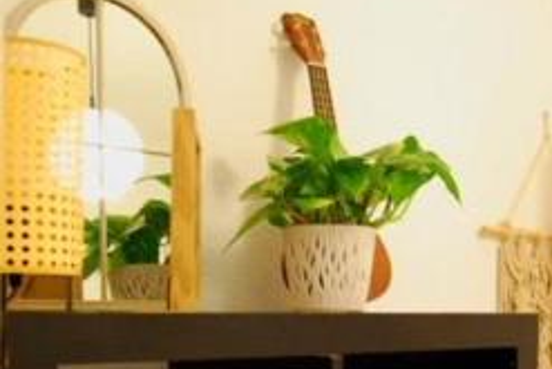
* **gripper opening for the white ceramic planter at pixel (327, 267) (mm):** 104
